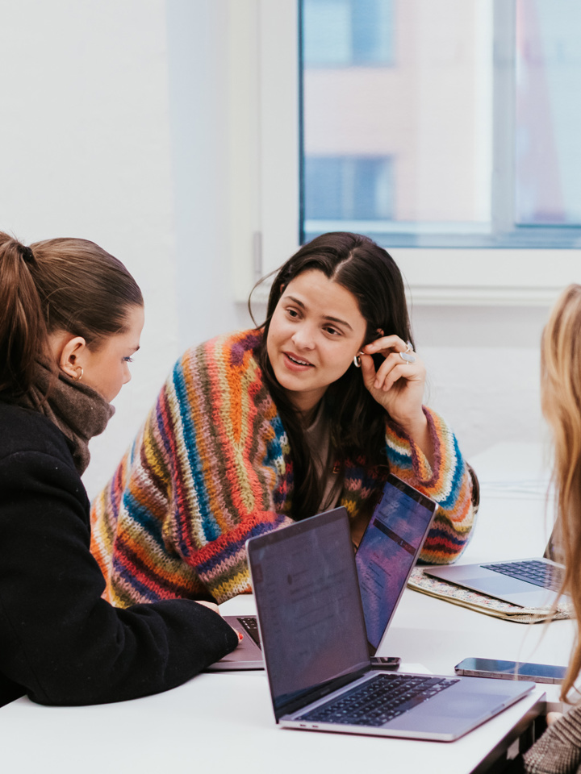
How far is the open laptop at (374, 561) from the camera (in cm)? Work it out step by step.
Edge pixels: (211, 668), (436, 504)
Real size ≈ 34.7 cm
Size in pixels = sqrt((436 - 211)^2 + (668 - 504)^2) = 278 px
Focal length ≈ 2610 px
Depth = focal length * real size / size in pixels = 2610 * 34.7 / 278 = 325.8 cm
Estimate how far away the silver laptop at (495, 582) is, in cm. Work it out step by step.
Edge pixels: (423, 570), (565, 570)
Real size ≈ 19.2 cm
Size in pixels = 565 - 423 = 142 px
Depth = focal length * real size / size in pixels = 2610 * 19.2 / 142 = 352.9 cm
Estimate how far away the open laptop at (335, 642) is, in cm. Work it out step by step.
Edge pixels: (249, 541), (461, 737)
Real size ≈ 33.2 cm
Size in pixels = sqrt((461 - 249)^2 + (737 - 541)^2) = 289 px
Depth = focal length * real size / size in pixels = 2610 * 33.2 / 289 = 299.8 cm
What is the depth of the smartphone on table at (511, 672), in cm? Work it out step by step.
Edge pixels: (456, 665), (565, 675)
Real size ≈ 13.1 cm
Size in pixels = sqrt((565 - 456)^2 + (675 - 665)^2) = 109 px
Depth = focal length * real size / size in pixels = 2610 * 13.1 / 109 = 313.7 cm
